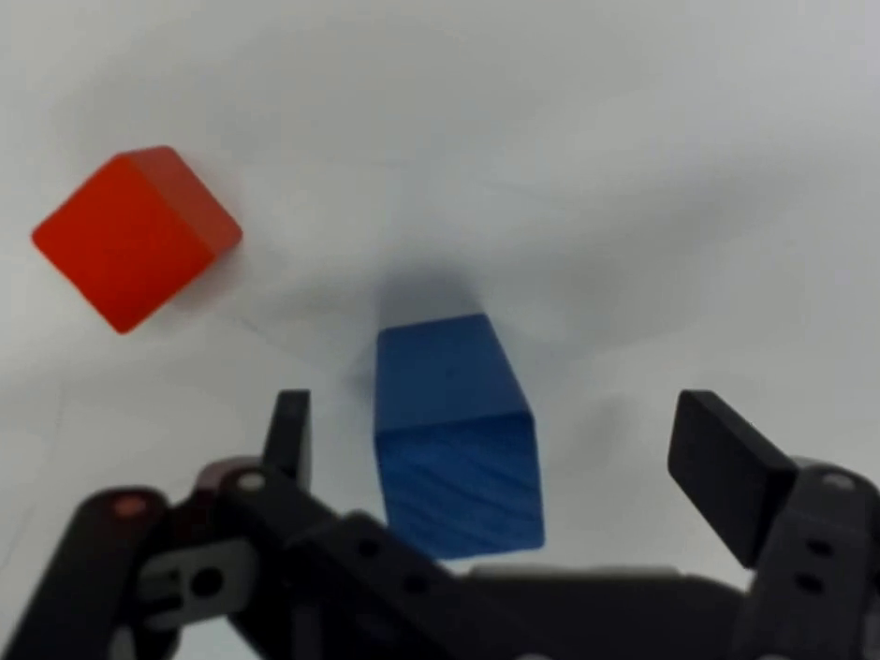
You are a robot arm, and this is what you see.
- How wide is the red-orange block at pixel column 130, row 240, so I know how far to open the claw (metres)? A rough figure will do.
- 0.04 metres, roughly.
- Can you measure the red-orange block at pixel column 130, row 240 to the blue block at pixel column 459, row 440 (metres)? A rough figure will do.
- I'd say 0.08 metres.
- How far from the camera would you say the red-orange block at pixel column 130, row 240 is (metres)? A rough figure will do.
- I'd estimate 0.14 metres.
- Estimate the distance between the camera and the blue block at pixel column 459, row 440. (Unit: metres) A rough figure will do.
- 0.12 metres.
